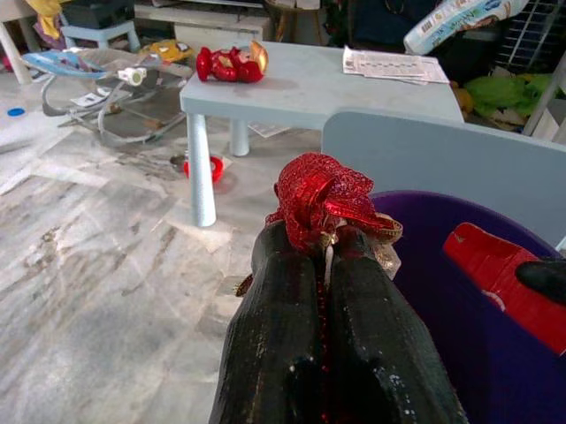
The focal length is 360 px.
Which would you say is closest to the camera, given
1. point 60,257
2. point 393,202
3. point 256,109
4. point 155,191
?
point 393,202

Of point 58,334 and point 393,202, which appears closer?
point 393,202

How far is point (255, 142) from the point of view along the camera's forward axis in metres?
1.56

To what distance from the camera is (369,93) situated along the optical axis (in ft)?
3.14

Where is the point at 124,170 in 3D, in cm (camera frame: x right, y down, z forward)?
(-62.9, -15.8, 138.8)

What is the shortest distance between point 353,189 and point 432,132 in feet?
1.44

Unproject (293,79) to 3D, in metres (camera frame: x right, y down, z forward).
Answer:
(0.019, -0.363, 0.992)

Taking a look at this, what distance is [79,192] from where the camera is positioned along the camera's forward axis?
128.5 cm

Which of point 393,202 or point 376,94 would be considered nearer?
point 393,202

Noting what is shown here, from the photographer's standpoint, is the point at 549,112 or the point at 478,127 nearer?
the point at 478,127

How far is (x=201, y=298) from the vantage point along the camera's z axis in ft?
3.27

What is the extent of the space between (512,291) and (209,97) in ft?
2.68

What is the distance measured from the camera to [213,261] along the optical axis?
1.09m

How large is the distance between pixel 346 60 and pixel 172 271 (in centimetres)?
83.0

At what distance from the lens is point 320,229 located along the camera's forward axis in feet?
0.26

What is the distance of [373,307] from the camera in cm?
6.2

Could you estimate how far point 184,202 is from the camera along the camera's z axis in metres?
1.26

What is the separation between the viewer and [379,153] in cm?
51.3

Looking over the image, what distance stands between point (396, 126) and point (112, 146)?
1.35m

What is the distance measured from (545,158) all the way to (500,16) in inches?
43.31

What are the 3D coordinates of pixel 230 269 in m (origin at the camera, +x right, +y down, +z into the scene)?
(-0.167, 0.176, 1.070)

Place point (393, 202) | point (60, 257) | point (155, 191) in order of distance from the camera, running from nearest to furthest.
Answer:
point (393, 202) < point (60, 257) < point (155, 191)

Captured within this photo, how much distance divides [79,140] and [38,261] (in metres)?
0.67
